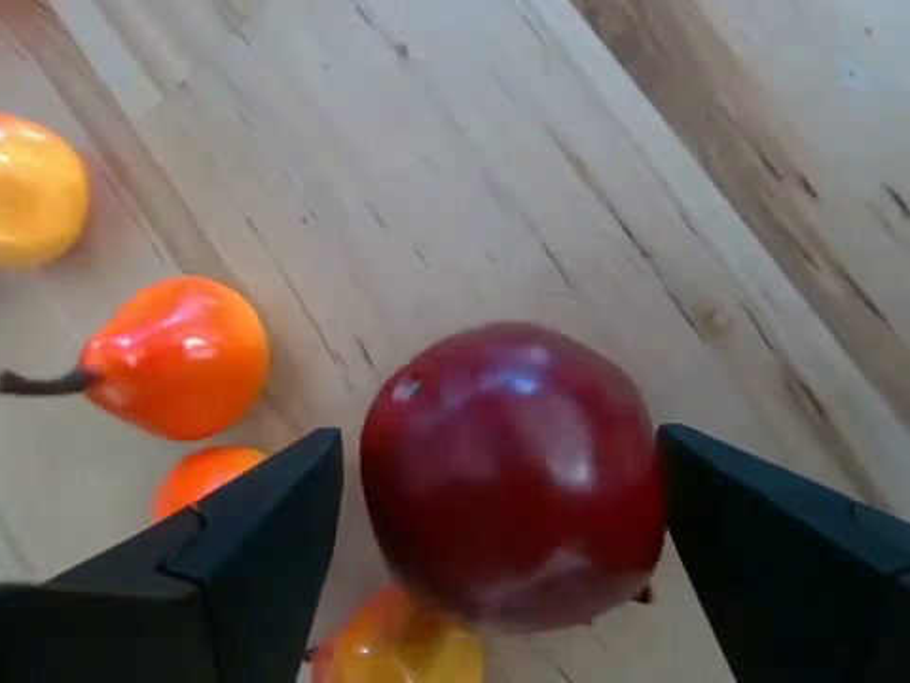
Question: How far should you strafe to line up with the orange fruit at column 215, row 465 in cm? Reply in plain English.
Answer: Roughly 5.7 cm left.

Question: How far is the orange fruit at column 215, row 465 from the tool's pointing line, up or down, in the wrist camera image in cm? Reply in plain English.
Answer: Go 0.9 cm down.

Question: What advance is still needed to bring the fingertips level with the orange fruit at column 215, row 465 in cm? Reply in plain English.
Answer: That'd be 0.8 cm.

Question: How far apart are the fingertips and the dark red apple in cm? Reply in plain English.
Answer: The dark red apple is 2.7 cm away.

